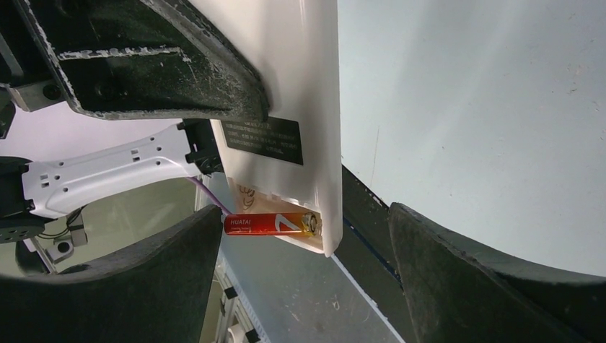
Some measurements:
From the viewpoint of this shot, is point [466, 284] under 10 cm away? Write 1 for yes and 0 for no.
1

